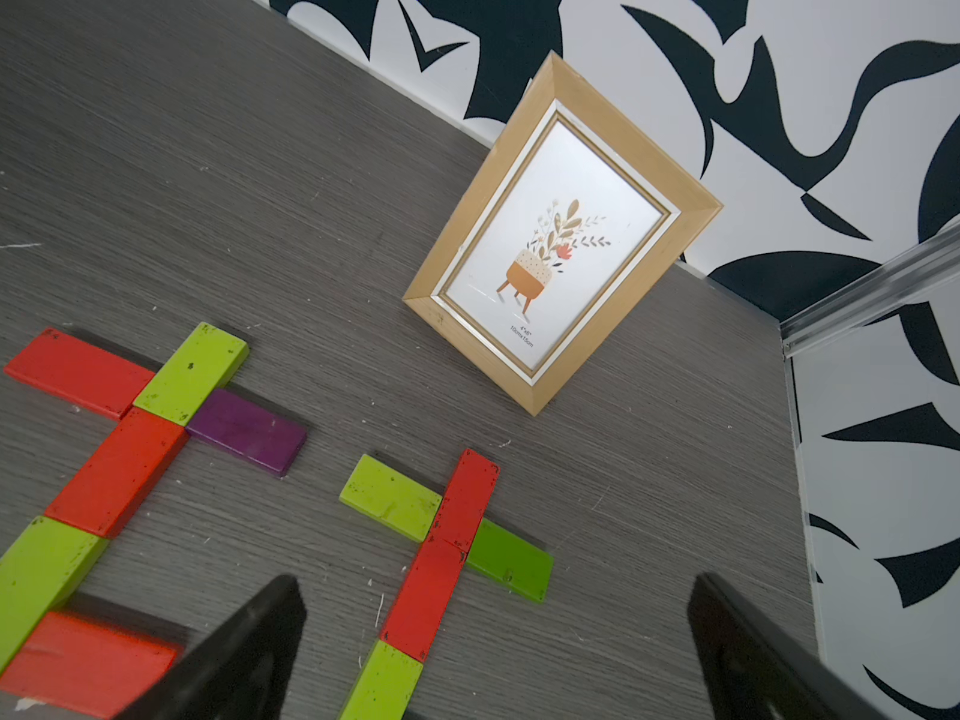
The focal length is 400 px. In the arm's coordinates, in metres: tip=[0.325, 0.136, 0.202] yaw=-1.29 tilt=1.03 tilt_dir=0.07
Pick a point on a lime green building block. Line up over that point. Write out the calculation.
Lime green building block: pixel (378, 491)
Going straight down, the gripper lands at: (406, 606)
Error right in the picture ≈ -0.026 m
Error up in the picture ≈ 0.059 m
Picture right, in the arm's axes = (cos(yaw), sin(yaw)) = (cos(-1.29), sin(-1.29)) = (0.277, -0.961)
Picture up, in the arm's axes = (-sin(yaw), cos(yaw)) = (0.961, 0.277)
Move = error right × picture right + error up × picture up = -0.026 × (0.277, -0.961) + 0.059 × (0.961, 0.277) = (0.049, 0.041) m
Target = tip + move = (0.325, 0.136) + (0.049, 0.041) = (0.374, 0.177) m
Length of the move = √(0.049² + 0.041²) = 0.064 m
Lined up already (within 0.02 m)? 0.064 ≥ 0.02, so no
